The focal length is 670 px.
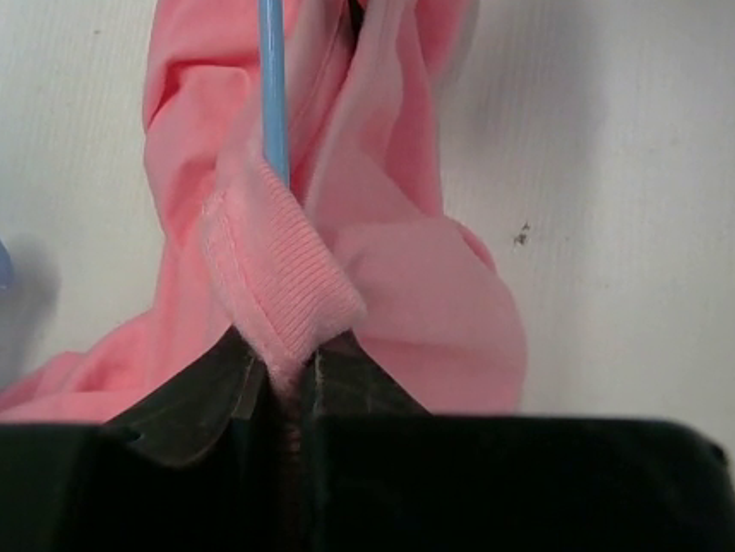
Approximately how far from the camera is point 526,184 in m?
0.295

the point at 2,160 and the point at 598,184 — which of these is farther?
the point at 2,160

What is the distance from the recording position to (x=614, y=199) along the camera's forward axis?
29.2 cm

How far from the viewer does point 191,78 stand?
29.2cm

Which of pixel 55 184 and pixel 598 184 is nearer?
pixel 598 184

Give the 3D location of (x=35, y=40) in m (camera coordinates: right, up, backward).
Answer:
(-0.169, 0.120, -0.321)

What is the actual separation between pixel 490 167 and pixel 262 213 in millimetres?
202

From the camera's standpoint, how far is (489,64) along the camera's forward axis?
29.9 centimetres

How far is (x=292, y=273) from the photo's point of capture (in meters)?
0.107

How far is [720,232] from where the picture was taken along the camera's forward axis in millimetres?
287

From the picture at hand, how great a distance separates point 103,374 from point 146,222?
0.073 m

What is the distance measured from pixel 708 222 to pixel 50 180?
0.301 m

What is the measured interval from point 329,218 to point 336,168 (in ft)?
0.038

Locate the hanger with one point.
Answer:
(273, 23)

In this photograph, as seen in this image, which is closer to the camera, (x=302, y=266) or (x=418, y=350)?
(x=302, y=266)

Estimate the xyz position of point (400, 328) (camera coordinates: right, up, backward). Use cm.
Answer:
(0.8, -1.3, -17.6)

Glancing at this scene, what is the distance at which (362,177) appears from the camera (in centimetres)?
16.3

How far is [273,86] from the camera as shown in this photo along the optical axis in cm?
13.1
